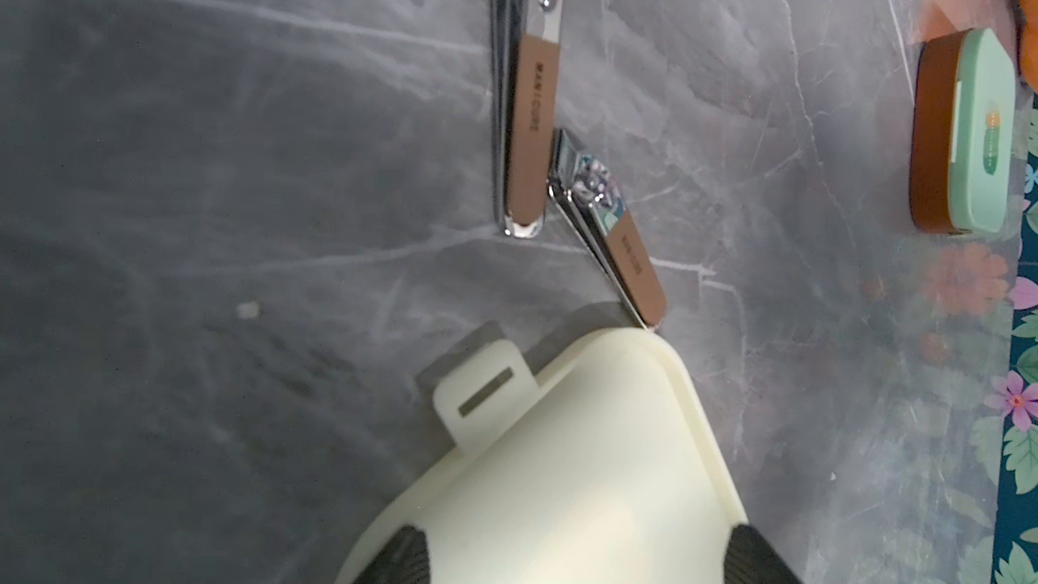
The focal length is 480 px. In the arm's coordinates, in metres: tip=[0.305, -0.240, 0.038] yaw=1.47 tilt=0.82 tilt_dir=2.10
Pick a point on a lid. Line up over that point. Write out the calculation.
Lid: pixel (567, 439)
Going straight down, the gripper lands at: (518, 504)
Gap right in the image ≈ 0.014 m
Gap up in the image ≈ 0.010 m
Image right, in the arm's axes = (cos(yaw), sin(yaw)) = (cos(1.47), sin(1.47)) = (0.101, 0.995)
Image up, in the arm's axes = (-sin(yaw), cos(yaw)) = (-0.995, 0.101)
Move = gap right * image right + gap up * image up = 0.014 * (0.101, 0.995) + 0.010 * (-0.995, 0.101) = (-0.009, 0.015) m
Target = tip + move = (0.305, -0.240) + (-0.009, 0.015) = (0.296, -0.225) m
Length of the move = sqrt((-0.009)^2 + 0.015^2) = 0.017 m
Lined up before the move (within 0.02 m)? 0.017 < 0.02, so yes
